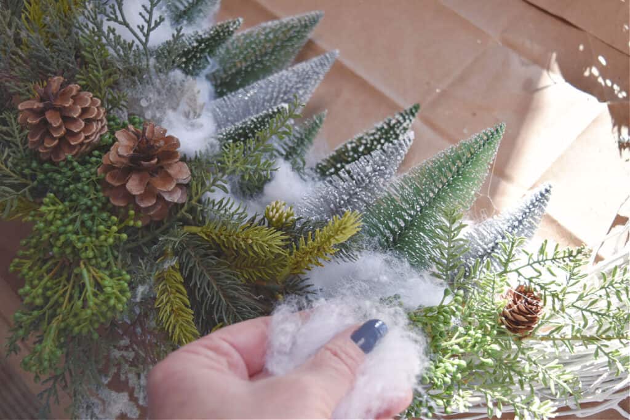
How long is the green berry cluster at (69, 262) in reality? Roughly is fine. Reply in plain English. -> I'd say 9cm.
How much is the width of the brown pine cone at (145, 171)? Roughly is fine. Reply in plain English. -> Roughly 4cm.
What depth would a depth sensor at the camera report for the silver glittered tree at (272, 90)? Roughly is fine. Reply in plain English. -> That's 40cm.
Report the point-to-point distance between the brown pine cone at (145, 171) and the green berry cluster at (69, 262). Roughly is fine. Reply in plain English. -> Roughly 5cm.
